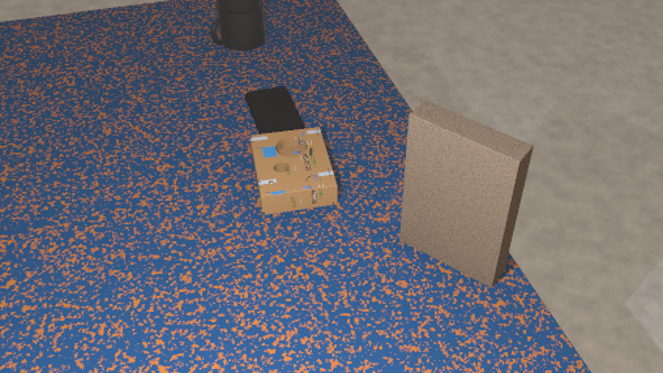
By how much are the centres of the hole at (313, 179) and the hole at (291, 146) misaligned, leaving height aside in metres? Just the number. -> 0.086
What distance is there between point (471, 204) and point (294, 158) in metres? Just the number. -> 0.322
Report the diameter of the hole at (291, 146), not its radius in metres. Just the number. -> 0.050
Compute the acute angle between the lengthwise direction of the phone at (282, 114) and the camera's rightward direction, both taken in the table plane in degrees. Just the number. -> 72
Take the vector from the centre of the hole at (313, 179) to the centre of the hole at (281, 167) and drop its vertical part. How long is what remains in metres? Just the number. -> 0.057
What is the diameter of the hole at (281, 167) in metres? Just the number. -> 0.023
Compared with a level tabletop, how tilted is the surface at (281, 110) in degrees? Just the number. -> 0
